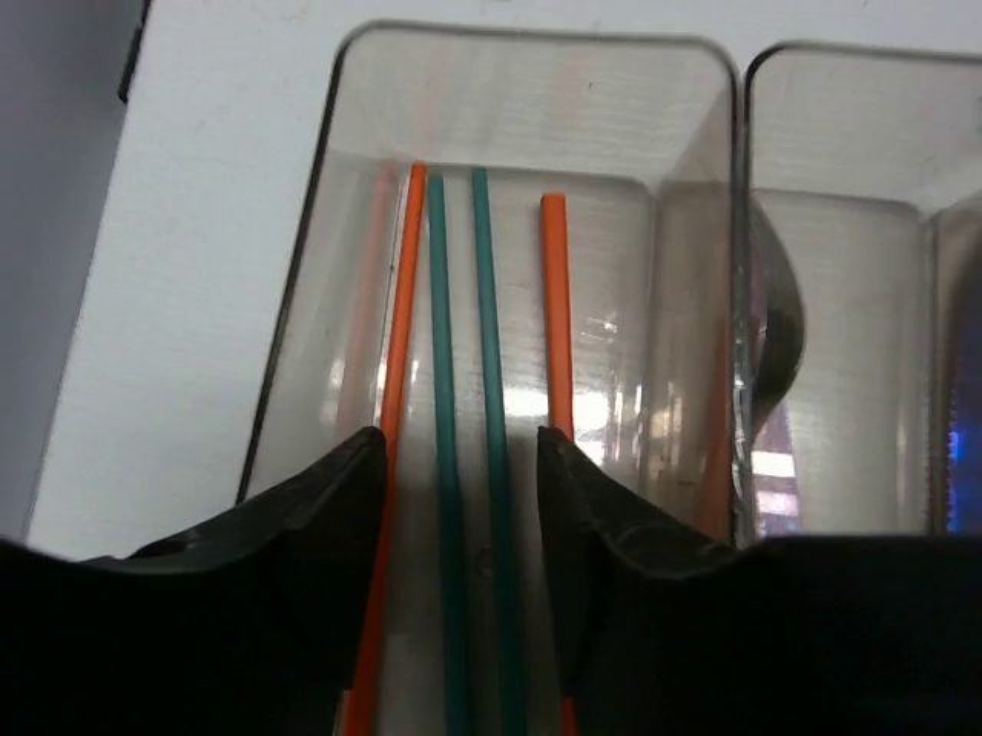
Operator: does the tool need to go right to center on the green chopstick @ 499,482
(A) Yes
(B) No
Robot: (A) Yes
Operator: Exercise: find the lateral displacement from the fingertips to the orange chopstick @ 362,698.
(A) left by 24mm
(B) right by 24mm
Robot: (A) left by 24mm
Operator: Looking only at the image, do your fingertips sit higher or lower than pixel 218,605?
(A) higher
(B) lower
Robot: (A) higher
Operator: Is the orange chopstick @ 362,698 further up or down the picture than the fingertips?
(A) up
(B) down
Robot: (B) down
